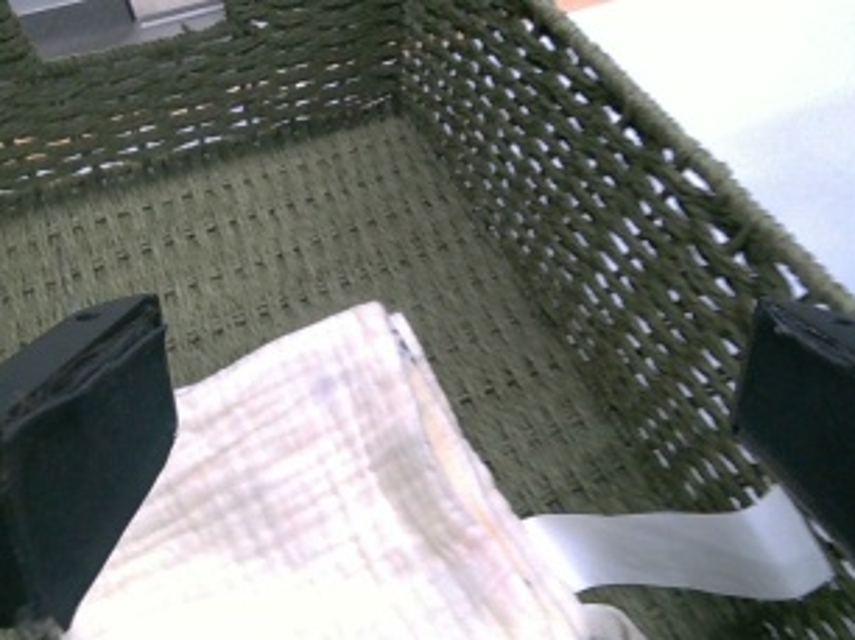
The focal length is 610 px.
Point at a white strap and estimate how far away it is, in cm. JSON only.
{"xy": [674, 549], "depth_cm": 18.6}
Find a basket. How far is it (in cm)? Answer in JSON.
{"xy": [602, 211], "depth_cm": 21.0}
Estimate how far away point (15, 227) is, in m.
0.287
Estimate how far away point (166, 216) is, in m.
0.295
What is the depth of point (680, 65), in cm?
38.3
